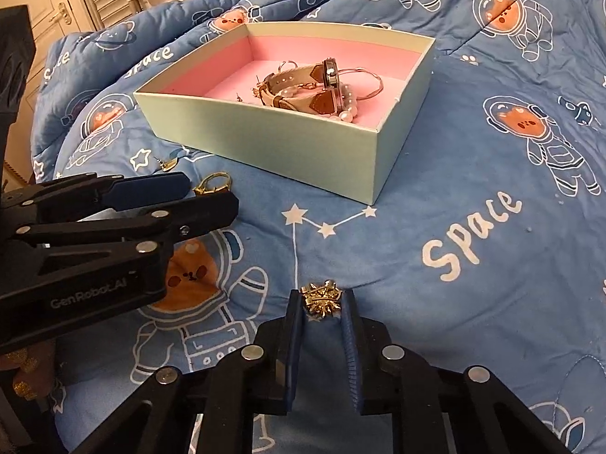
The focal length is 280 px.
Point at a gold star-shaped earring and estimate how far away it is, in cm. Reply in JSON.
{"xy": [321, 296], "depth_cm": 12.2}
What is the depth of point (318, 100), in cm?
17.6
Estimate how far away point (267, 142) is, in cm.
14.8
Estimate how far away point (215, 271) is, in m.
0.133
